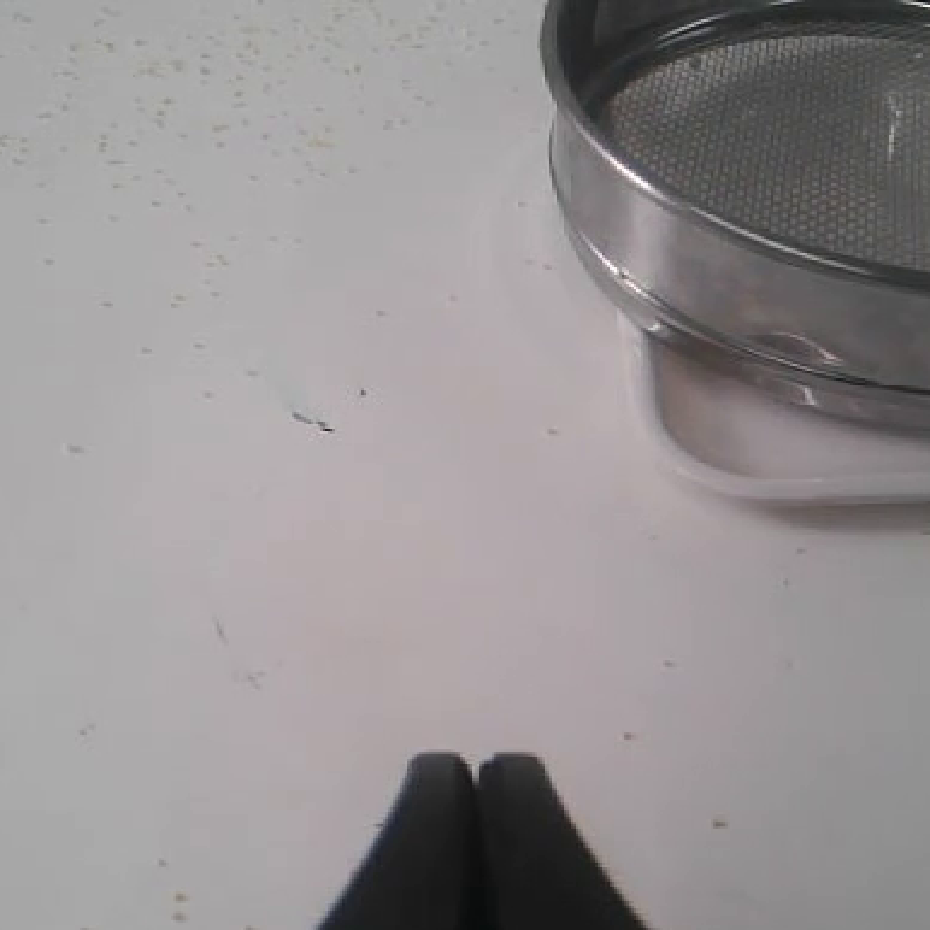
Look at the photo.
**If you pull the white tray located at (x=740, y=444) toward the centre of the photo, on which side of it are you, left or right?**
Left.

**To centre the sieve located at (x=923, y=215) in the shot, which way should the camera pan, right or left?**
Right.

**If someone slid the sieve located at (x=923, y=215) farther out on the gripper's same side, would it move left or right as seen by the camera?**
Right.

